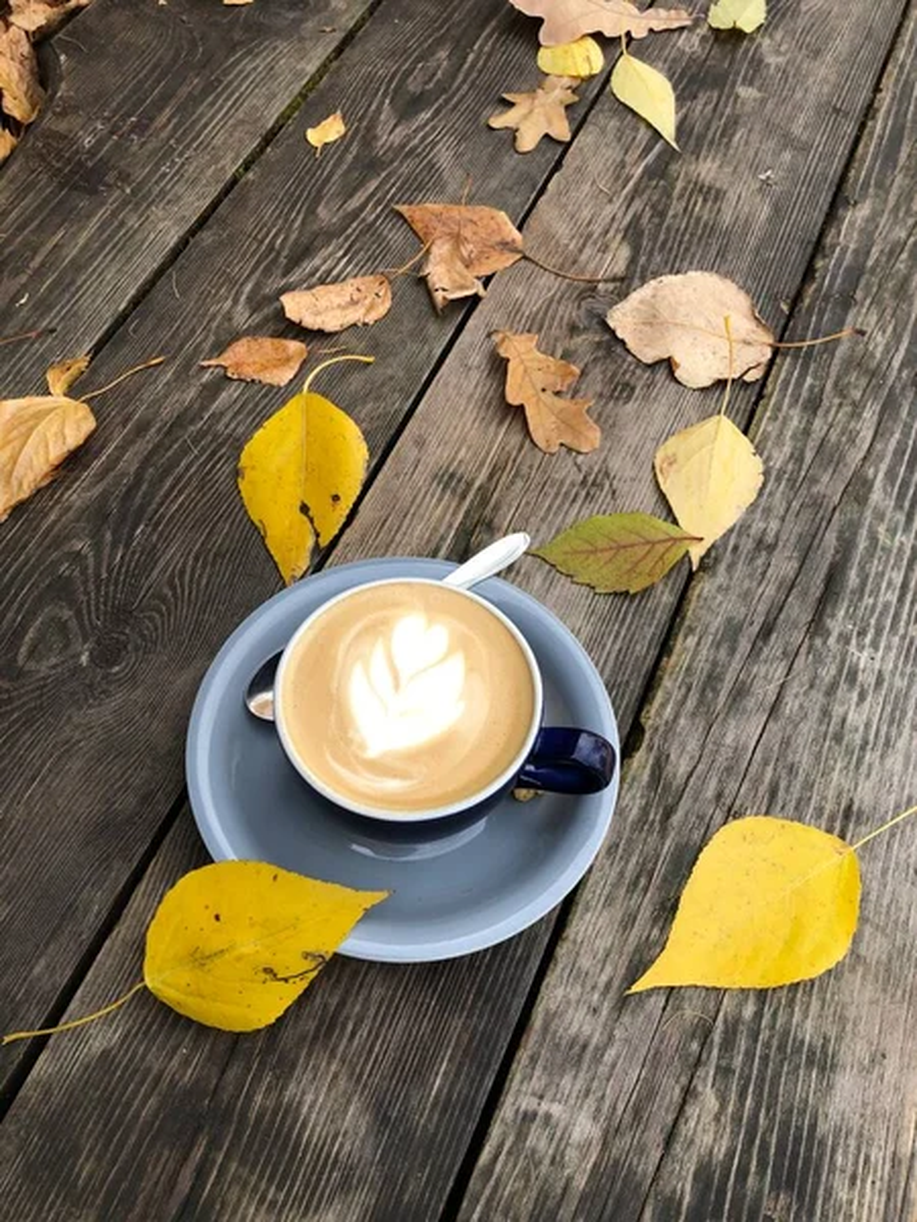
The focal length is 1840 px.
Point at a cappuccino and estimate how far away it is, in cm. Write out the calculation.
Pixel: (406, 697)
Opposite edges: (280, 701), (534, 693)
Size in pixels = √((534 − 280)² + (701 − 693)²) = 254 px
Actual size ≈ 8.8 cm
Distance from the camera = focal length × actual size / size in pixels = 1840 × 8.8 / 254 = 63.7 cm
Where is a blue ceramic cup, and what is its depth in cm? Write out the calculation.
Pixel: (526, 768)
Opposite edges: (274, 691), (612, 768)
Size in pixels = √((612 − 274)² + (768 − 691)²) = 347 px
Actual size ≈ 11.8 cm
Distance from the camera = focal length × actual size / size in pixels = 1840 × 11.8 / 347 = 62.6 cm
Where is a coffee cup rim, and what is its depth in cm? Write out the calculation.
Pixel: (433, 809)
Opposite edges: (274, 707), (541, 711)
Size in pixels = √((541 − 274)² + (711 − 707)²) = 267 px
Actual size ≈ 8.9 cm
Distance from the camera = focal length × actual size / size in pixels = 1840 × 8.9 / 267 = 61.3 cm
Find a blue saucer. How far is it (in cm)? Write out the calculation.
Pixel: (408, 858)
Opposite edges: (192, 719), (587, 862)
Size in pixels = √((587 − 192)² + (862 − 719)²) = 420 px
Actual size ≈ 14.7 cm
Distance from the camera = focal length × actual size / size in pixels = 1840 × 14.7 / 420 = 64.4 cm
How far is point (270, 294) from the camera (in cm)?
83.9
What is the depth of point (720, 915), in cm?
66.4
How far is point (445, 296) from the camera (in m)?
0.83
